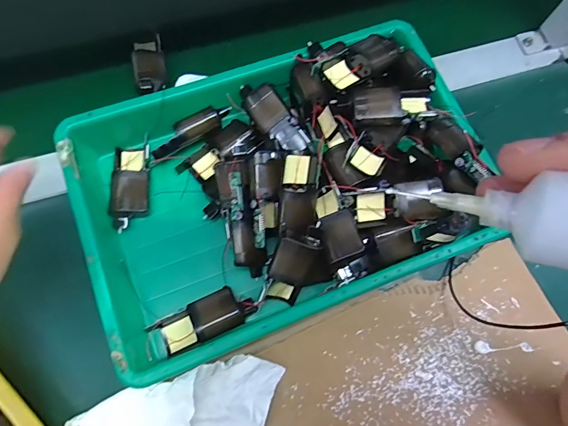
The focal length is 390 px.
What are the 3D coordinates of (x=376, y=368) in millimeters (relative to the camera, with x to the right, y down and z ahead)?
(86, 145, 359)

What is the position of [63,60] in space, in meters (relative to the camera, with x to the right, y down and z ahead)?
(-0.817, -0.563, 1.427)

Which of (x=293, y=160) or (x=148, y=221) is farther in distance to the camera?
(x=148, y=221)

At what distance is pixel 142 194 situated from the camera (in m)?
0.379

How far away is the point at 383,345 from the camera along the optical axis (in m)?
0.365

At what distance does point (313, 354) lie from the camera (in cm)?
35.8

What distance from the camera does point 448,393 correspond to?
0.355 meters

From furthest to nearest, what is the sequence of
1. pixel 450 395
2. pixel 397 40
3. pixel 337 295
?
1. pixel 397 40
2. pixel 450 395
3. pixel 337 295

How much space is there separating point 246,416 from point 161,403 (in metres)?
0.073

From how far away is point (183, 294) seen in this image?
39.8 cm

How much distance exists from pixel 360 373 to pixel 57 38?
1510 millimetres

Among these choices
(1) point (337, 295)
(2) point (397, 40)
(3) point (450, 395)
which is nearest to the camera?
(1) point (337, 295)

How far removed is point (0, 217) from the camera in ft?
0.800

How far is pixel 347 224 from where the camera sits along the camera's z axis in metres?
0.339

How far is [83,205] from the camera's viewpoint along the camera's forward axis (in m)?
0.335

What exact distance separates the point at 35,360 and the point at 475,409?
408 millimetres

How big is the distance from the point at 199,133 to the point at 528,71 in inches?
16.05

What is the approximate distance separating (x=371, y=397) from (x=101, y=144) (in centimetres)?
36.3

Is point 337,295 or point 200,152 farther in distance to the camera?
point 200,152

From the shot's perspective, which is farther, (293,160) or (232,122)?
(232,122)

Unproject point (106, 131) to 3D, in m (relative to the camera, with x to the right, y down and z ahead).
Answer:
(-0.185, -0.085, 0.401)

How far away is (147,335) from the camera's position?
1.148 ft

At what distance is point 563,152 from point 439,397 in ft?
1.068
